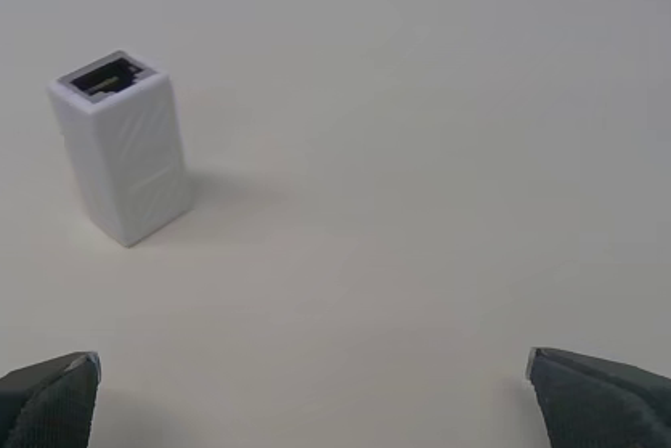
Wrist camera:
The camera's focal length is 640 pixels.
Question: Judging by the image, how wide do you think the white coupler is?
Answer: 2.4 centimeters

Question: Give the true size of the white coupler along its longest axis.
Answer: 3.7 centimeters

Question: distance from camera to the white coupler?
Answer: 12.5 centimeters

